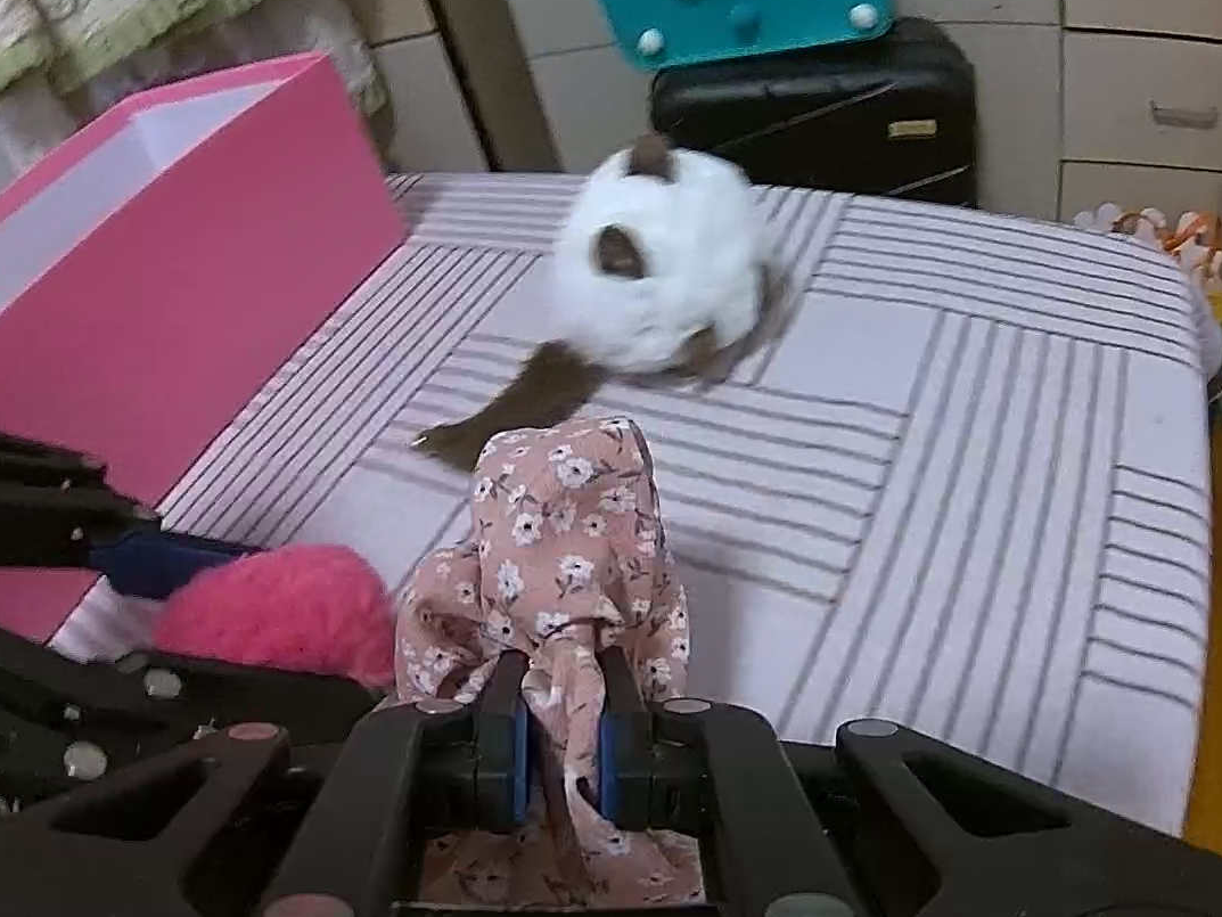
Query: Which direction, right or left, gets the pink box located at x=137, y=285 over to the floral pink garment located at x=560, y=573?
Result: Right.
Query: Assuming the floral pink garment located at x=560, y=573 stays put, should the white cat plush located at x=662, y=244 be carried down or up in the picture to reach it?
Result: Down.
Query: Is the white cat plush located at x=662, y=244 narrow enough to be grasped by fingers that can open only to 3 cm?
Result: No.
